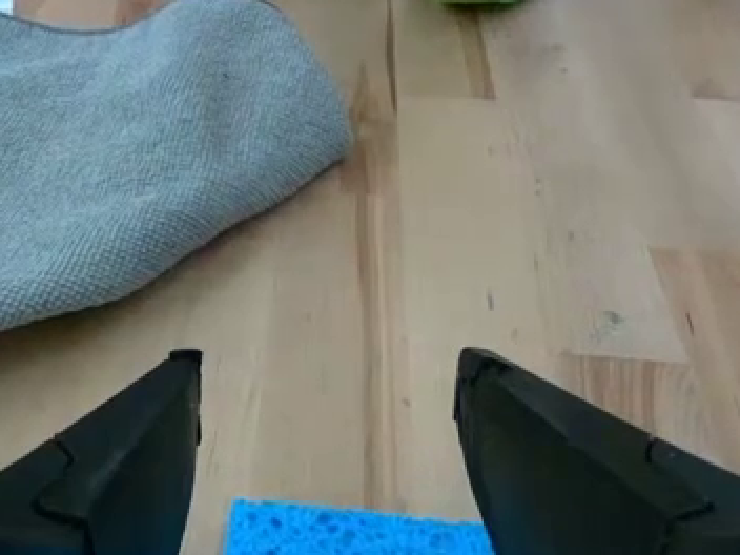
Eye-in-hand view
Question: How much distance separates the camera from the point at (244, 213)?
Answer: 23.3 centimetres

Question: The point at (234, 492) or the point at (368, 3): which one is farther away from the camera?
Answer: the point at (368, 3)

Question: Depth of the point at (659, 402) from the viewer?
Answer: 21.4 centimetres

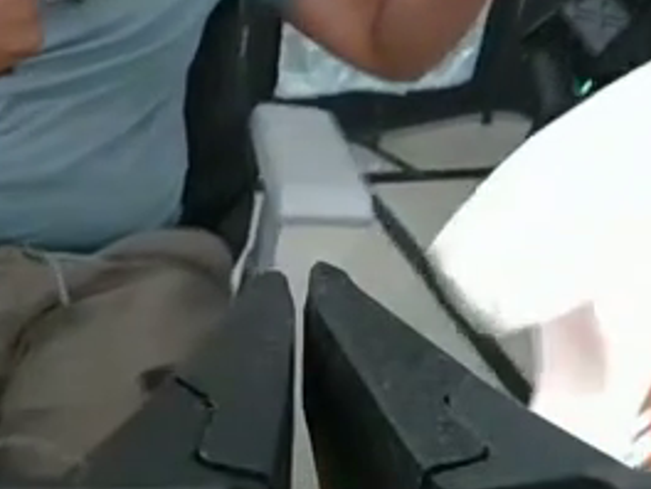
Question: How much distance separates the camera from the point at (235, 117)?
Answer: 97.6 centimetres

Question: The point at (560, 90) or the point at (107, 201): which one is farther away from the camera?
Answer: the point at (107, 201)

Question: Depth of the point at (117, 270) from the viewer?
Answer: 74.6 centimetres

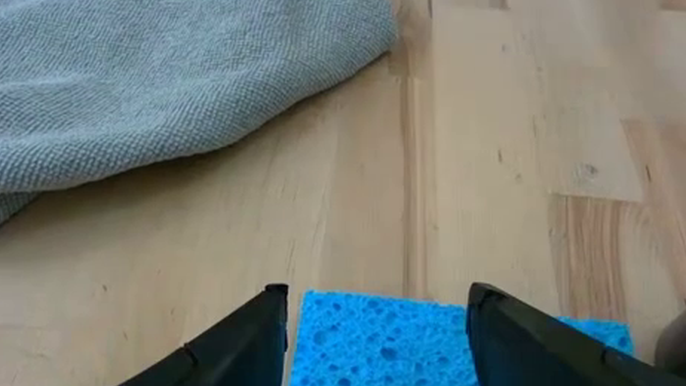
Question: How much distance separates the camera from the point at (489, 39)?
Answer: 25.7 centimetres

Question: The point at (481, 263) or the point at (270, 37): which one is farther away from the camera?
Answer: the point at (270, 37)

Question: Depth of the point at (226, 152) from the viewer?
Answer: 20.5 centimetres

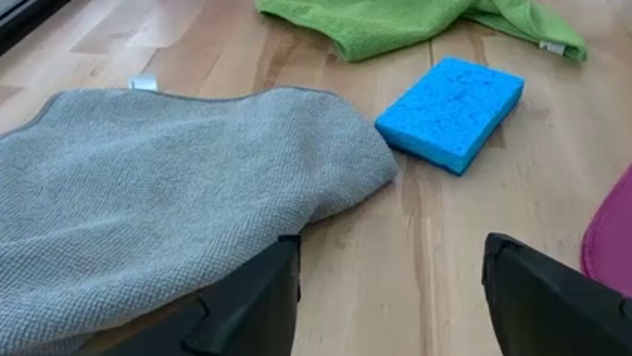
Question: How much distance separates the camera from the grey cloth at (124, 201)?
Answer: 26.8 centimetres

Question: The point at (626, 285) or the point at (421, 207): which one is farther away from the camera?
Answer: the point at (421, 207)

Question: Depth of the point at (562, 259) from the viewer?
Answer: 23.6 centimetres

